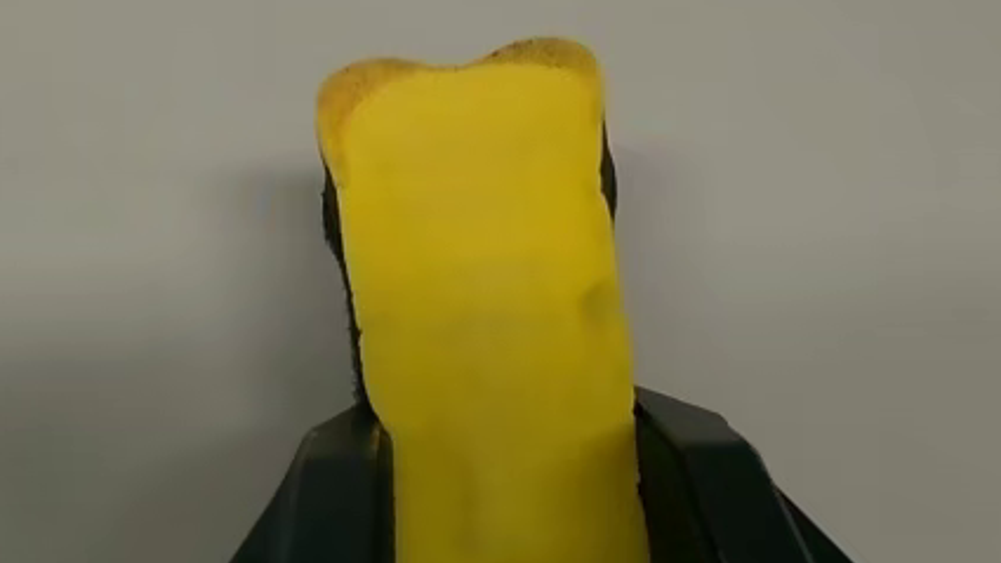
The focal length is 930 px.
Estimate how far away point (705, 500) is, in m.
0.074
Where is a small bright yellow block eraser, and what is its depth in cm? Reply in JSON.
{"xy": [465, 168], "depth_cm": 9.7}
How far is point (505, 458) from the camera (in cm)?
8.6
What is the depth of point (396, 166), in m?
0.098
